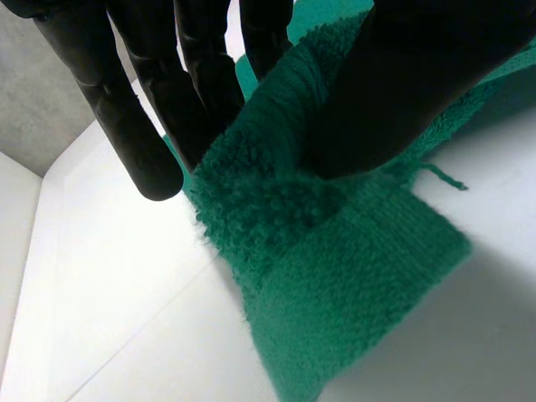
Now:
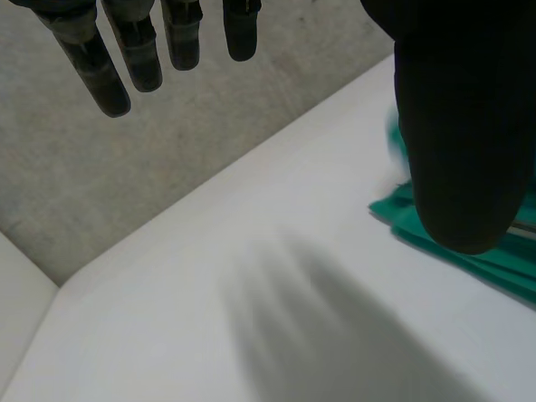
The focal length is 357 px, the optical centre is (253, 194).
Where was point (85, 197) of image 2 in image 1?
[43, 76]
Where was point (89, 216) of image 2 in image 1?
[53, 98]
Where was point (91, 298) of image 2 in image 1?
[83, 170]
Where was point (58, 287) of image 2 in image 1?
[41, 177]
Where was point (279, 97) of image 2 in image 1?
out of view
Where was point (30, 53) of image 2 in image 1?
out of view
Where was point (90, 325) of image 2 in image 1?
[91, 187]
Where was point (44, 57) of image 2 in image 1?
out of view
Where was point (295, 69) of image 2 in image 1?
out of view
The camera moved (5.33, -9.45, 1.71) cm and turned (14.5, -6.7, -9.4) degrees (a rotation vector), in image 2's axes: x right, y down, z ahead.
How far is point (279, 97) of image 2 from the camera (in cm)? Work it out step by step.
Match in image 1: out of view, so can't triangulate
Depth by eye ~ 68.6 cm
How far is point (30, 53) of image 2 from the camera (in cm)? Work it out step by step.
Match in image 1: out of view, so can't triangulate
Depth by eye ~ 56.8 cm
